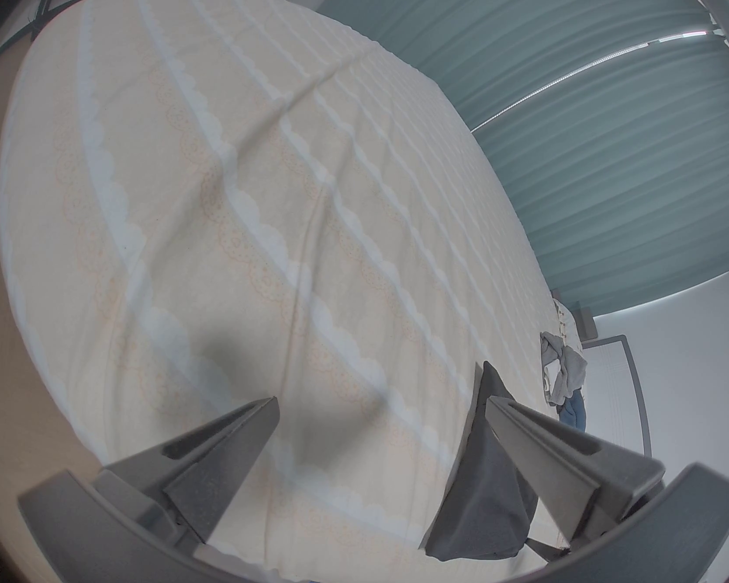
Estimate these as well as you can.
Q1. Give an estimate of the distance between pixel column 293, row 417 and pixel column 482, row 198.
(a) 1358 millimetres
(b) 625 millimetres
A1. b

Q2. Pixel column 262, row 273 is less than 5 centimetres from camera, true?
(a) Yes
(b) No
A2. b

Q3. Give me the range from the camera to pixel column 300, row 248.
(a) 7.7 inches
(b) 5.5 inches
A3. b

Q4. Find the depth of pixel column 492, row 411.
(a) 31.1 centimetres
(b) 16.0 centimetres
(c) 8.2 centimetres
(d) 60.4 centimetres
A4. c

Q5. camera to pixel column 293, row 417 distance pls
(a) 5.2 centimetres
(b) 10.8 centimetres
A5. b

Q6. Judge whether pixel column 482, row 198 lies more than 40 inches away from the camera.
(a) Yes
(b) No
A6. b

